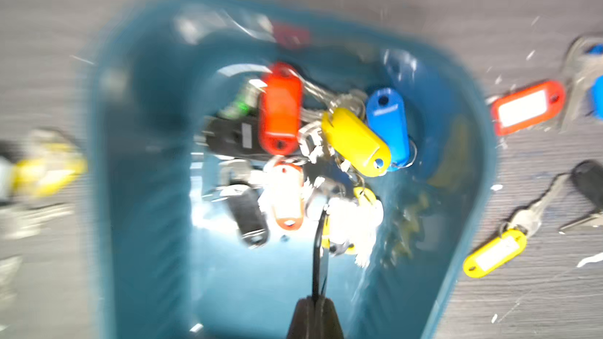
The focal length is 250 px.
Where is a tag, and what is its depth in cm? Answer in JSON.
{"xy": [533, 105], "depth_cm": 15.4}
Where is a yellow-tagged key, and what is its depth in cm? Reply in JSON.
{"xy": [506, 245], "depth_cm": 18.1}
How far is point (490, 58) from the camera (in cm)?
15.0
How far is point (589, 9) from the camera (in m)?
0.142
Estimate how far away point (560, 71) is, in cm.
15.2
